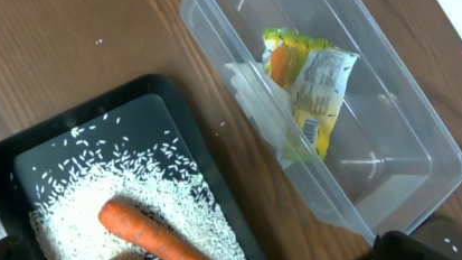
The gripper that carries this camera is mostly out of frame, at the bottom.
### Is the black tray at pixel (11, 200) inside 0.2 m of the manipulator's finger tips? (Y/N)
N

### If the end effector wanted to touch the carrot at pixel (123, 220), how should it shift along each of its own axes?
0.073 m left / 0.153 m down / 0.188 m forward

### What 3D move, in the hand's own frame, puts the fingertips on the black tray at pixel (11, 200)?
0.178 m left / 0.139 m down / 0.199 m forward

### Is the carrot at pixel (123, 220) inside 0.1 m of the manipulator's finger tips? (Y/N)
N

